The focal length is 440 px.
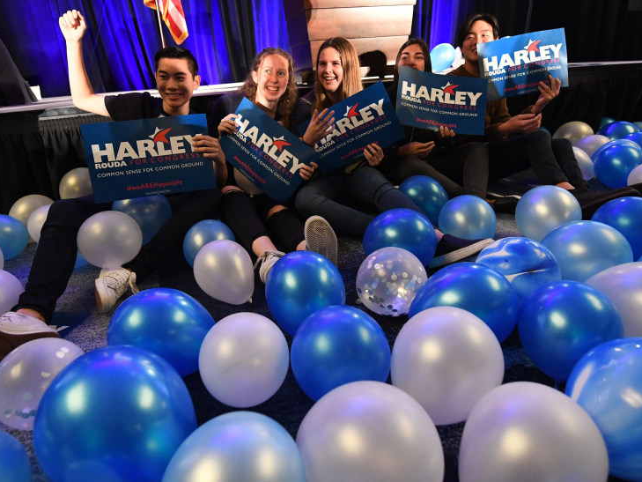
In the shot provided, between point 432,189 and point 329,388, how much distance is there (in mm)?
1270

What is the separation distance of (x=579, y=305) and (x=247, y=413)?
704mm

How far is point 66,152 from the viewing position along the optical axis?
2292mm

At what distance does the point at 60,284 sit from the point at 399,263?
1.05 m

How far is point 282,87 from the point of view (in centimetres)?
192

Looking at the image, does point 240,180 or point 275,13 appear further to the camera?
point 275,13

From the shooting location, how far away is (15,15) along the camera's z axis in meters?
3.92

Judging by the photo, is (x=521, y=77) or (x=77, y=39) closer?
(x=77, y=39)

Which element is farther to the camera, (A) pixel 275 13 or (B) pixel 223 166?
(A) pixel 275 13

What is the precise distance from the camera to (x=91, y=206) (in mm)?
1670

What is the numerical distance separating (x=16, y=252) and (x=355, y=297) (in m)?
1.52

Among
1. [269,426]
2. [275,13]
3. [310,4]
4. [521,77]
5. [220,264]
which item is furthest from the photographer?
[275,13]

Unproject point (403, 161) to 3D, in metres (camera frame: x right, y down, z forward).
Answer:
(0.41, -0.40, 2.19)

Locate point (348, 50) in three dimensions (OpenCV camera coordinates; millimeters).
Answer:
(127, -884, 2033)

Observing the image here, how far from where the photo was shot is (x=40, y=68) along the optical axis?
4107mm

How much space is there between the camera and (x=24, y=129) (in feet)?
7.24

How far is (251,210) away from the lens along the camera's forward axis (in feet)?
5.73

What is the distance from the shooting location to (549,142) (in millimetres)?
2128

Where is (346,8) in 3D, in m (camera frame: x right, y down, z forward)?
(0.16, -1.48, 2.79)

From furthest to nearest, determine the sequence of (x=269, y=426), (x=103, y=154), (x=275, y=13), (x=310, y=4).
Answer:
(x=275, y=13) → (x=310, y=4) → (x=103, y=154) → (x=269, y=426)

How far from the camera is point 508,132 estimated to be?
2249 mm

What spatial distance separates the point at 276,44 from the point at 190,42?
3.00 ft

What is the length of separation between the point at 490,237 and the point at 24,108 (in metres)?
2.40
